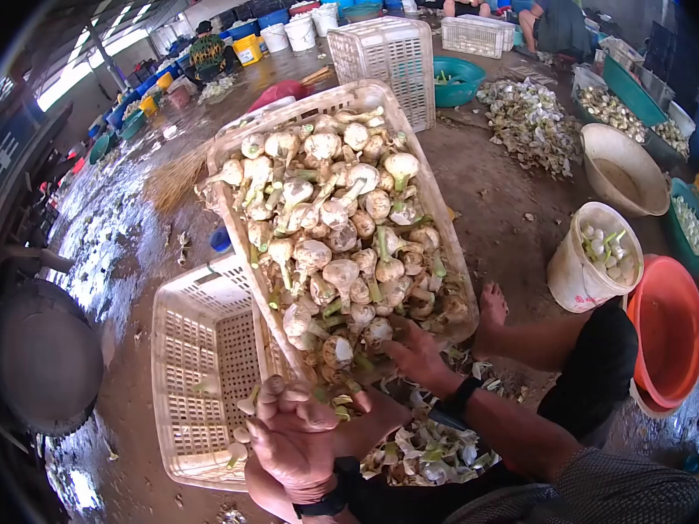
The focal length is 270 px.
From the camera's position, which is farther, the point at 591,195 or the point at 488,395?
the point at 591,195

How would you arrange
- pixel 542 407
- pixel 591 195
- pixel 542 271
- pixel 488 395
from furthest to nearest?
1. pixel 591 195
2. pixel 542 271
3. pixel 542 407
4. pixel 488 395

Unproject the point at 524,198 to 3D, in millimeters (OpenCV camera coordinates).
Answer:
(674, -253, 862)

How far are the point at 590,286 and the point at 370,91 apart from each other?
70.8 centimetres

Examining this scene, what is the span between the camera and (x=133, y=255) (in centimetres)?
122.7

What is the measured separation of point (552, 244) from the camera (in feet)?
2.439

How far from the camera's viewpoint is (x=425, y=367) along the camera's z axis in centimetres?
36.1

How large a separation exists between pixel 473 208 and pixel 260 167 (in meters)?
0.739

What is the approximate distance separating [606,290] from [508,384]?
0.378 metres

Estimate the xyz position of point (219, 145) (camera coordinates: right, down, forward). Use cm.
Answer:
(-23.4, -20.8, 40.5)

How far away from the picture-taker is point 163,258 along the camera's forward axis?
44.43 inches

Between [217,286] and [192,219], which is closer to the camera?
[217,286]

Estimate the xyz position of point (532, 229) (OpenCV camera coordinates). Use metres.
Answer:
(0.651, -0.123, 0.791)

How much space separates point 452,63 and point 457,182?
3.312 feet

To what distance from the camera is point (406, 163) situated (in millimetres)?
409

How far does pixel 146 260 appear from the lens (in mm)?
1167

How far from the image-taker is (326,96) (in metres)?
0.415

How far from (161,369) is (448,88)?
1.593 m

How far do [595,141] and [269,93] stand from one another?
65.47 inches

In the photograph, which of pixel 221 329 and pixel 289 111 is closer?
pixel 289 111

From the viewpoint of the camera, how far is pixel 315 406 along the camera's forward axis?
0.742 feet

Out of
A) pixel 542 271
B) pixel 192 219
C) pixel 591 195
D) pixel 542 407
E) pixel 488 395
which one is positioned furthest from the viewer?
pixel 192 219

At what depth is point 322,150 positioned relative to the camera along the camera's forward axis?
1.324 feet
